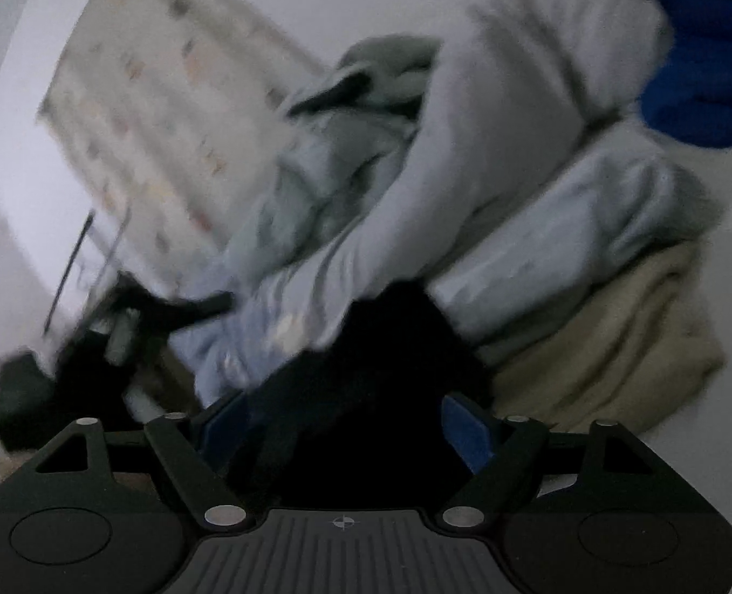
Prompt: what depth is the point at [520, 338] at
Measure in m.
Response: 0.279

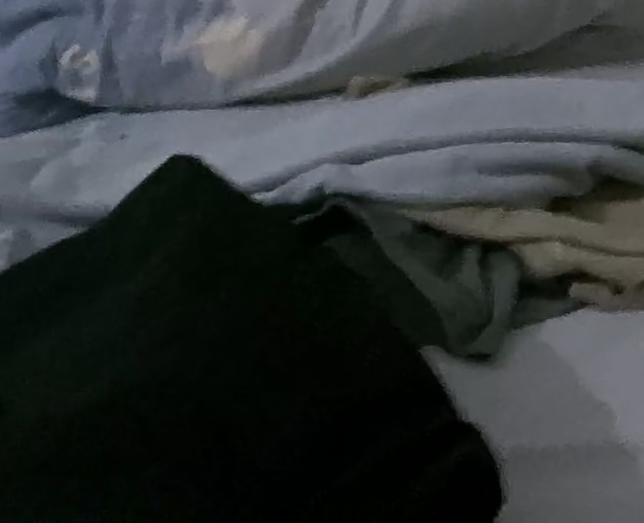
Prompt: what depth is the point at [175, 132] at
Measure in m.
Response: 0.795

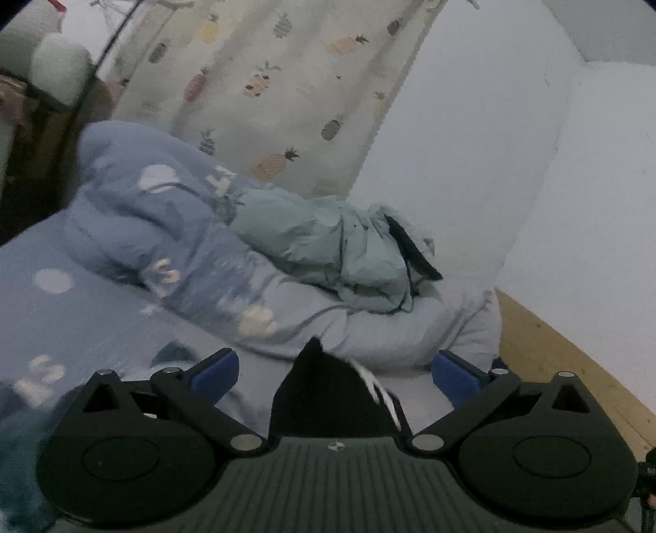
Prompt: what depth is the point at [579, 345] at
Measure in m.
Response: 0.982

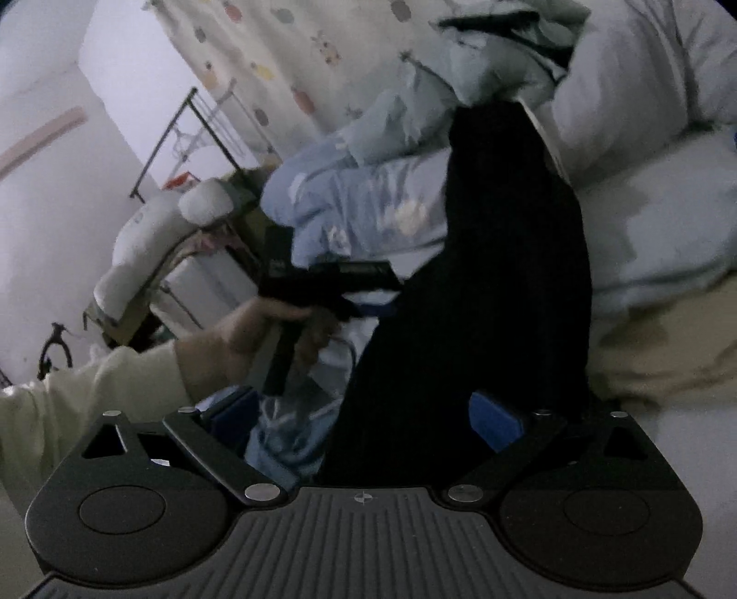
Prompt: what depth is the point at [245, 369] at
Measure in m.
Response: 0.345

